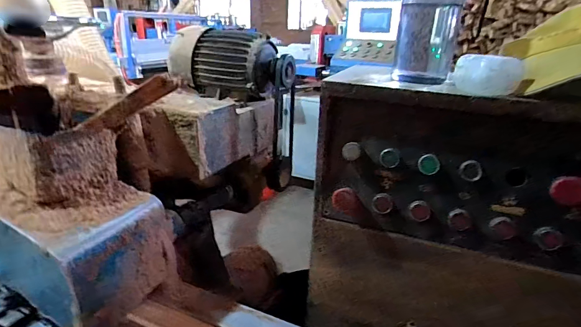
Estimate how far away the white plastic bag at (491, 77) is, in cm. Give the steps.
Edges: (452, 72), (523, 78)
True size ≈ 9.1 cm
Size in pixels = √((523 − 452)² + (78 − 72)²) = 71 px
Focal length ≈ 360 px
Depth = focal length × true size ÷ size in pixels = 360 × 9.1 ÷ 71 = 46.1 cm
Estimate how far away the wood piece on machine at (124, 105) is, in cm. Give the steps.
Edges: (73, 130), (182, 82)
True size ≈ 19.4 cm
Size in pixels = √((182 − 73)² + (130 − 82)²) = 119 px
Depth = focal length × true size ÷ size in pixels = 360 × 19.4 ÷ 119 = 58.7 cm
